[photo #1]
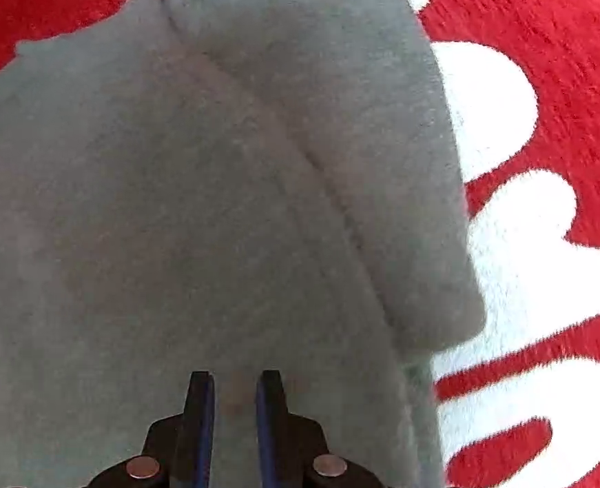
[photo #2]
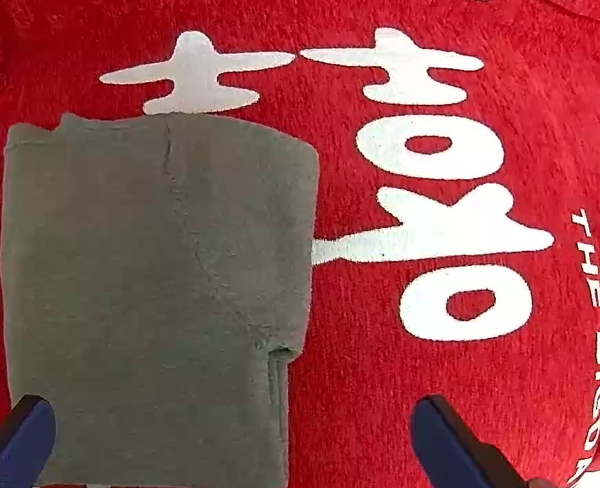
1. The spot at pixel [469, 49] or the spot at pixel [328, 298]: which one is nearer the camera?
the spot at pixel [328, 298]
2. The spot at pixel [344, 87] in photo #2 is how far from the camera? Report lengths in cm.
37.1 cm
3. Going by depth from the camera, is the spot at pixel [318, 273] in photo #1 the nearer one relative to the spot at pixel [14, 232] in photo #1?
yes
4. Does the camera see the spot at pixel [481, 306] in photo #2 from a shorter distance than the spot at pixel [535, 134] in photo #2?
yes
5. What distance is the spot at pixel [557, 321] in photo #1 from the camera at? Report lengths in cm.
14.6 cm
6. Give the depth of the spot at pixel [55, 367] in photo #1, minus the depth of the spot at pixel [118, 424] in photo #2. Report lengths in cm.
-9.6 cm
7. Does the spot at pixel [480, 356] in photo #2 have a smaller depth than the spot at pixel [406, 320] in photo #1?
no
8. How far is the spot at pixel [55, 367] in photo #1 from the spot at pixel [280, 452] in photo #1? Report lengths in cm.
11.9 cm
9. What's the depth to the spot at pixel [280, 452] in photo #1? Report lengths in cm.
8.5 cm
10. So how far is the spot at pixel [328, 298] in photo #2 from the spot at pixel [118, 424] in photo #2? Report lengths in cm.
17.7 cm
